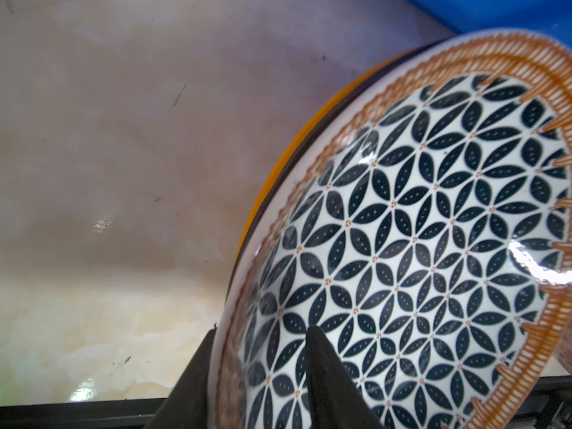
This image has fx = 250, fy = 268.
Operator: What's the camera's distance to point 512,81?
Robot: Approximately 11.3 cm.
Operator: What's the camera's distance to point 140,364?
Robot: Approximately 13.5 cm.
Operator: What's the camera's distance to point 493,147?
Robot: Approximately 13.8 cm.
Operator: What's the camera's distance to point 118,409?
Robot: Approximately 13.4 cm.
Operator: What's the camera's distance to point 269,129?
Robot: Approximately 12.4 cm.
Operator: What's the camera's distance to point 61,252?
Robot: Approximately 10.6 cm.
